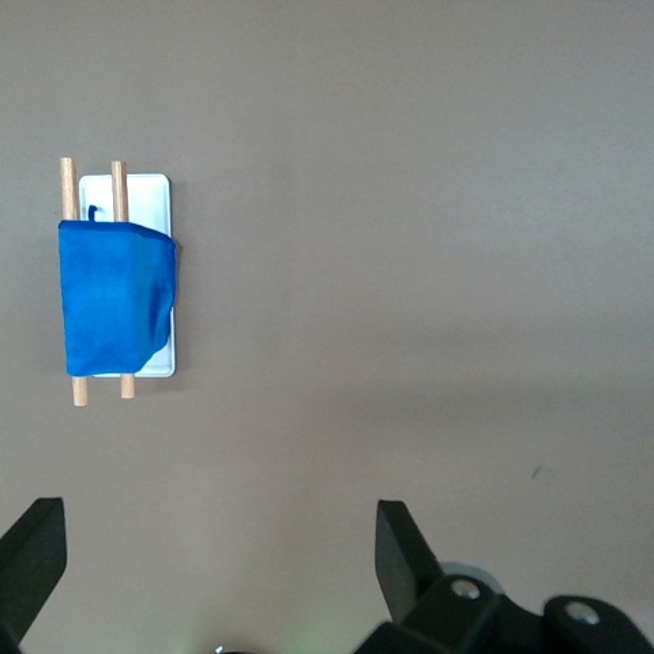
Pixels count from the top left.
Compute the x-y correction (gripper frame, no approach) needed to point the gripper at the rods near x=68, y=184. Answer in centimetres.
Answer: The sideways and vertical offset from the gripper's axis to the rods near x=68, y=184 is 16.8 cm to the left and 17.4 cm up.
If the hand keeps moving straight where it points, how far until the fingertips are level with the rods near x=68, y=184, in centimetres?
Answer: I'd say 35.8 cm.
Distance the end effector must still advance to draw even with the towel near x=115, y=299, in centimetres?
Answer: Roughly 37.2 cm ahead of the tips.
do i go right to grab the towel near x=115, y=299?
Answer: Nope.
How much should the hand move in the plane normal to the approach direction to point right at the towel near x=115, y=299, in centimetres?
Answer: Go 12.9 cm to the left and 6.4 cm up.
